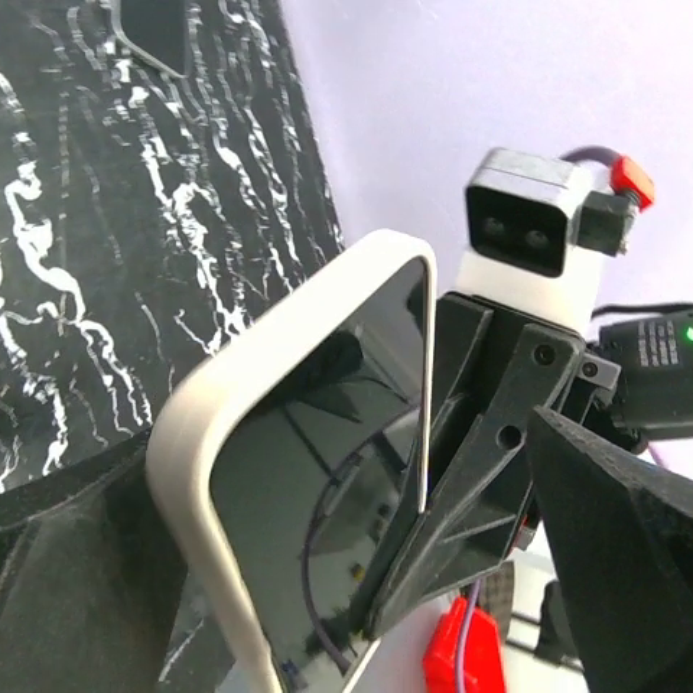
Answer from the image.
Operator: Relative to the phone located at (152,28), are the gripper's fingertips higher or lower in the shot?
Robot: lower
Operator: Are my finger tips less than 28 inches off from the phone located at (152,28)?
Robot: yes
